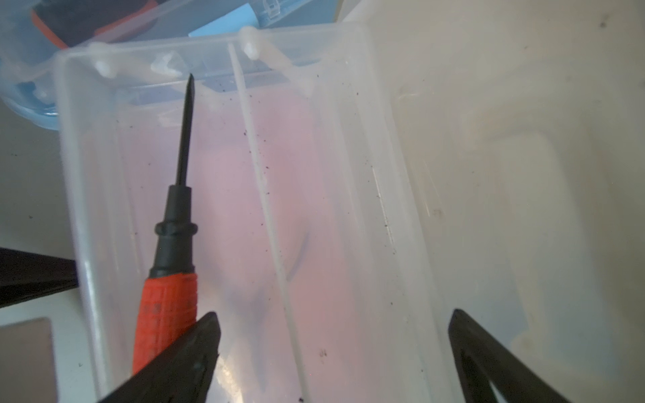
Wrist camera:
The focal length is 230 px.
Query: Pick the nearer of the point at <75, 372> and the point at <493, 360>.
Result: The point at <493, 360>, by the look of it.
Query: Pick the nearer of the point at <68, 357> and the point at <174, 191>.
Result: The point at <174, 191>, by the look of it.
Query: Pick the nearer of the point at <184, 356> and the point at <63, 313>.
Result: The point at <184, 356>, by the look of it.
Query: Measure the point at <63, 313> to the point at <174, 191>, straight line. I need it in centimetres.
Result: Just about 19.8 centimetres.
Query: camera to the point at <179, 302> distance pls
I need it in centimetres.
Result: Looks like 8.8 centimetres.
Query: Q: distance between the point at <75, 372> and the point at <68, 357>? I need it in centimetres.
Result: I'd say 1.3 centimetres.
